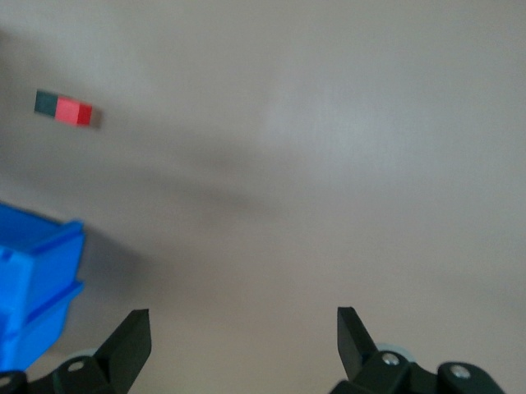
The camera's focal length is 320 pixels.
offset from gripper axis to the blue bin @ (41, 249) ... 30.9 cm to the left; 4.9 cm down
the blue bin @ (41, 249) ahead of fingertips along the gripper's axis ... 29.0 cm
